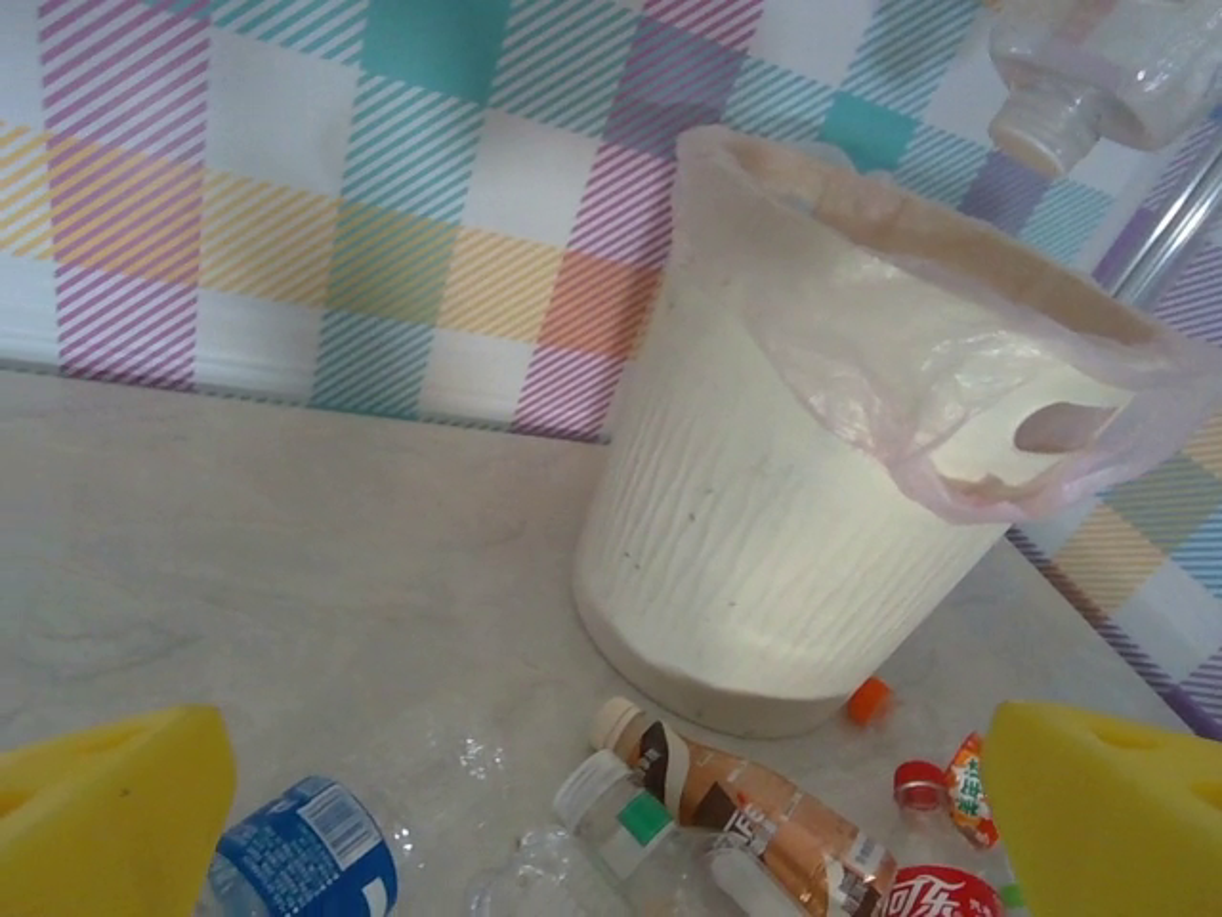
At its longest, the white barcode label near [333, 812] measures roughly 2.9 cm.
